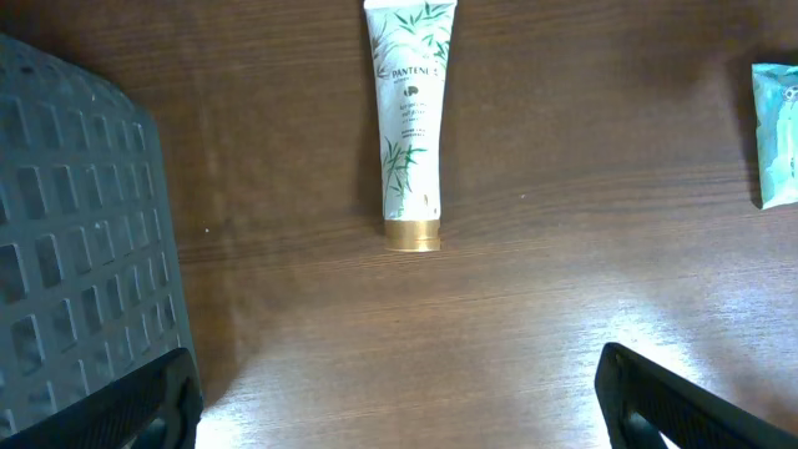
Operator: How far does the TCP still need to travel forward to reach the level of the grey slatted basket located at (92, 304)? Use a full sentence.
Robot: Measured along the approach axis, the fingertips are short of the grey slatted basket by 13 cm.
Operator: Exercise: find the lateral displacement from the fingertips to the grey slatted basket. Use a full sentence.
Robot: Taken left-right from the claw, the grey slatted basket is located 19 cm to the left.
Operator: remaining fingertip advance to the tube? Use a full sentence.
Robot: In the pointing direction, the distance still to close between the jaws and the tube is 30 cm.
Operator: Along the direction of approach, how far does the small teal Kleenex pack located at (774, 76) lie ahead of the tips? Use a full sentence.
Robot: For the fingertips to be even with the small teal Kleenex pack, the arm must advance 30 cm.
Operator: State the lateral offset of the small teal Kleenex pack with respect to the gripper tips. Use a full sentence.
Robot: Taken left-right from the claw, the small teal Kleenex pack is located 32 cm to the right.
